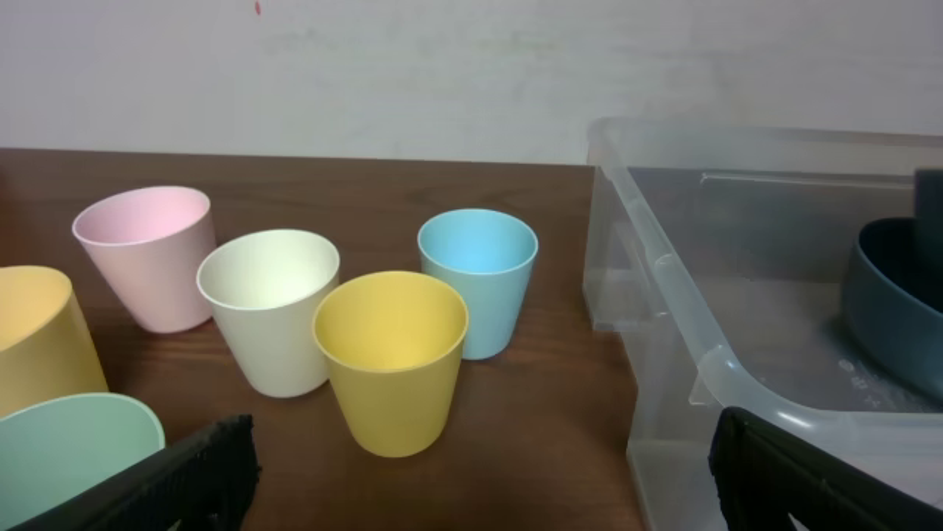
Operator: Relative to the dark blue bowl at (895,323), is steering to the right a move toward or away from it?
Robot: toward
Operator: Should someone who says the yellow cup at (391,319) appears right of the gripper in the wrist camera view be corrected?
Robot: yes
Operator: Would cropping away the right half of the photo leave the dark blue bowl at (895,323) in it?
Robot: no
